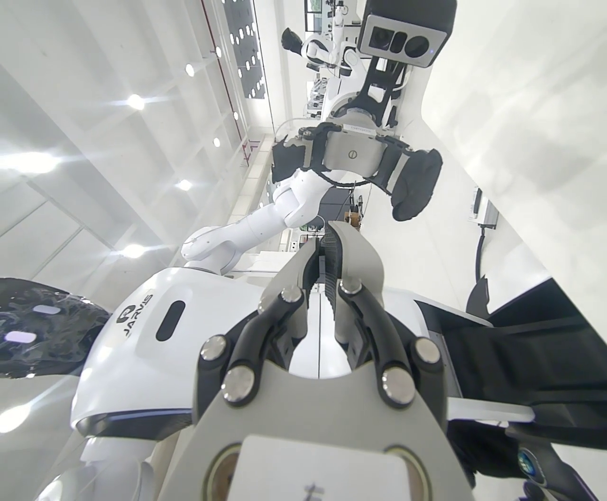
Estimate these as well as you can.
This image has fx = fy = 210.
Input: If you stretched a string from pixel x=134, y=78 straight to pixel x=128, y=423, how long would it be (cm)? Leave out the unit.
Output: 589.1
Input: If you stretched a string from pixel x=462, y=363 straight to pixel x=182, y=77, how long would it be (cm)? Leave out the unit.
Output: 685.2
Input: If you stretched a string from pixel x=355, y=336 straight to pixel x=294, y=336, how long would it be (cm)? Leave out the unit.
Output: 2.5
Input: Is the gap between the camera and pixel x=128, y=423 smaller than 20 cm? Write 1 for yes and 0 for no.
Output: 0
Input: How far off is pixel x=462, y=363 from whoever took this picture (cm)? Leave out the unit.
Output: 57.2
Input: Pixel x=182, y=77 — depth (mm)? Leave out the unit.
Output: 4867
